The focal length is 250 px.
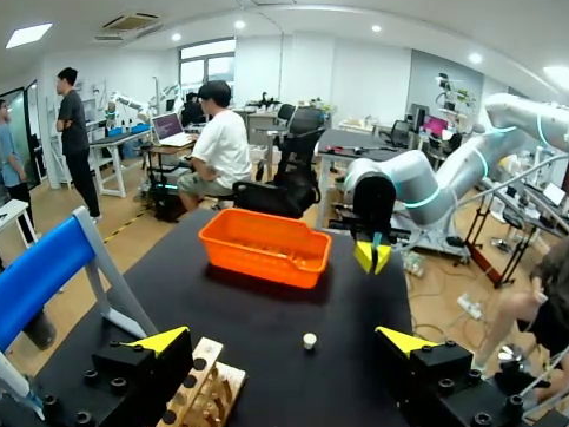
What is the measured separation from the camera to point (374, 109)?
454.7cm

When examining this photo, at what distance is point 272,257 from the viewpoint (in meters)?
0.512

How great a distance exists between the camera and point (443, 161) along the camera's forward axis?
356.5cm

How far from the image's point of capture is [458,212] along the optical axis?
292.7 cm

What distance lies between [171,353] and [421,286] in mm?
1956

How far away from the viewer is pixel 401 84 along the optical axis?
13.731 feet

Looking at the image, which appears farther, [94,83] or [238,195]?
[94,83]

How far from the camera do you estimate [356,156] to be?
1718 mm

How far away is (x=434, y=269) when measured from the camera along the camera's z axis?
1807mm

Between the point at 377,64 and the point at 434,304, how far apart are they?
14.987 feet

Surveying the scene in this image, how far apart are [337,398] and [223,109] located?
1841 millimetres

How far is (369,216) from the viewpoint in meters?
0.391

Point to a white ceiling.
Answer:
(246,10)

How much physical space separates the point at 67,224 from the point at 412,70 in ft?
18.267

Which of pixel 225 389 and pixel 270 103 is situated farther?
pixel 270 103

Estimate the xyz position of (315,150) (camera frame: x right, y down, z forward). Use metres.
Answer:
(0.220, -0.458, 1.767)

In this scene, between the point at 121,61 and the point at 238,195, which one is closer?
the point at 238,195

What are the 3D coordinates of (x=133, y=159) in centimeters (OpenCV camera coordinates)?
(-287.8, -110.6, 412.9)
